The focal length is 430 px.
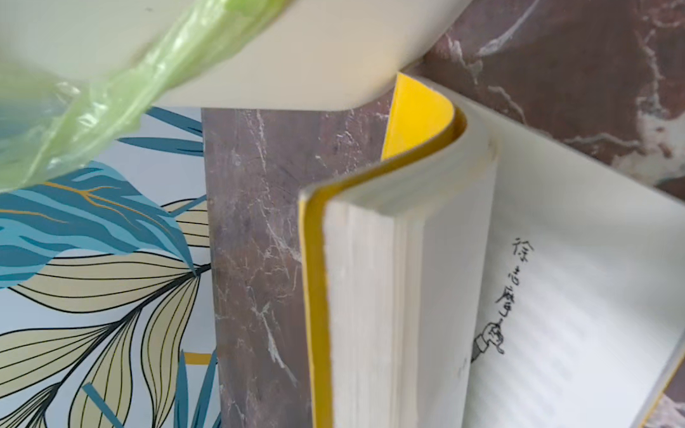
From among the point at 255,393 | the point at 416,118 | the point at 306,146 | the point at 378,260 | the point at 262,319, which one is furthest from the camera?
the point at 255,393

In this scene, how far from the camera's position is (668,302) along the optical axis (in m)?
0.103

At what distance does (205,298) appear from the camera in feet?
2.209

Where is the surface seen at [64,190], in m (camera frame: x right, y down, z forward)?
(-0.318, -0.023, 0.592)

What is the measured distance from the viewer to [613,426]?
11.8 cm

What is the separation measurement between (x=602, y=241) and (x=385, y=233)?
0.082 meters

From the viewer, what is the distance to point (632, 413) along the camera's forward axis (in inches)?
4.46

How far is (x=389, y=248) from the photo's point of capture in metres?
0.084

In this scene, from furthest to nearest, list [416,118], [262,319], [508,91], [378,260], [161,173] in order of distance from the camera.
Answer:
[161,173]
[262,319]
[416,118]
[508,91]
[378,260]

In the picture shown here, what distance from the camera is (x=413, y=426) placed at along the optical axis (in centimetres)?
10.5

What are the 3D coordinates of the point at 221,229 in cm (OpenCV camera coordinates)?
(-13.5, 1.9, 54.9)

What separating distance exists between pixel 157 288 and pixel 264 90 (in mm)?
530

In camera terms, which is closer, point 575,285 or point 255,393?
point 575,285

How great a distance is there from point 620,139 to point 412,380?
0.293 feet

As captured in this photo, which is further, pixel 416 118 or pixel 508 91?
pixel 416 118

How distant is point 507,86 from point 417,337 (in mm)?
102

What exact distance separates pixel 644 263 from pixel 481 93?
86 mm

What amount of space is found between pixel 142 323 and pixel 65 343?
0.080 metres

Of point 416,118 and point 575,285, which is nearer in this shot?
point 575,285

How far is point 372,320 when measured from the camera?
92mm

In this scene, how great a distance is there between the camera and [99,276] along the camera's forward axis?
61.3cm

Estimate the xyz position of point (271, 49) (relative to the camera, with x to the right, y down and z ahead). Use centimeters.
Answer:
(-2.2, -5.0, 15.3)

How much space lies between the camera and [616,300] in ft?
0.381
